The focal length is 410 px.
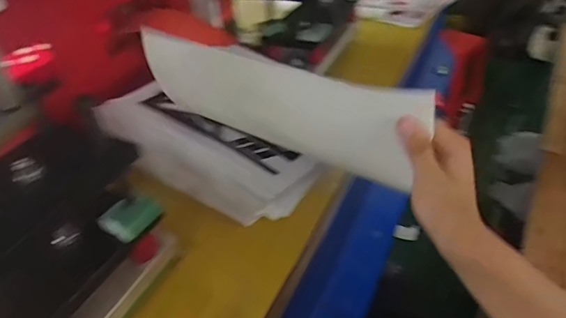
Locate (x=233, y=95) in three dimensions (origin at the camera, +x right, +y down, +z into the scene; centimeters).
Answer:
(-5.0, -6.4, 41.7)

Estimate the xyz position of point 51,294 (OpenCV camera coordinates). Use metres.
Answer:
(-0.223, 0.131, 0.398)

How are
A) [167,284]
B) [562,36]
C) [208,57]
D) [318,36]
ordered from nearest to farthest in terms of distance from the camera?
1. [208,57]
2. [167,284]
3. [318,36]
4. [562,36]

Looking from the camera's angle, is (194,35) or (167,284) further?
(194,35)

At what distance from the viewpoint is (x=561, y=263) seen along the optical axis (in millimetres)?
841

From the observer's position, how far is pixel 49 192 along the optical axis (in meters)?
0.406

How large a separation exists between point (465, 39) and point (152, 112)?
6.273ft

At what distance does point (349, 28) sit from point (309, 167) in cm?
66.7

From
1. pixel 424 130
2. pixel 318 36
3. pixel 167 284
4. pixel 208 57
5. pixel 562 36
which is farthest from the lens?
pixel 562 36

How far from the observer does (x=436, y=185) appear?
0.327 metres

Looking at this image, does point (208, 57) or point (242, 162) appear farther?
point (242, 162)

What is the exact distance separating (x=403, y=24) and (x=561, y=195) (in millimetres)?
536

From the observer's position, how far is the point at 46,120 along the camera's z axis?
1.383 feet

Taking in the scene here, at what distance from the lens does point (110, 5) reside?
95.5 cm

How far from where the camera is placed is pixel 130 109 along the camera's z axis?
23.40 inches

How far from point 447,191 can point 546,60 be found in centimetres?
165.0

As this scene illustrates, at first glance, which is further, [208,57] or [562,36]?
[562,36]

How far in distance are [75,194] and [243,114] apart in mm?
187

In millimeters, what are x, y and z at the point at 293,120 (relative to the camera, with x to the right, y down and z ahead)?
(10, -36, 392)

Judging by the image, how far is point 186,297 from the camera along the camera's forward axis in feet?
1.496

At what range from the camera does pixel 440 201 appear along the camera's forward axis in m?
0.333

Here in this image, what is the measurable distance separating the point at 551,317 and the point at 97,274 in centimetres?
41.9

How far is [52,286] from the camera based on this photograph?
0.400 m
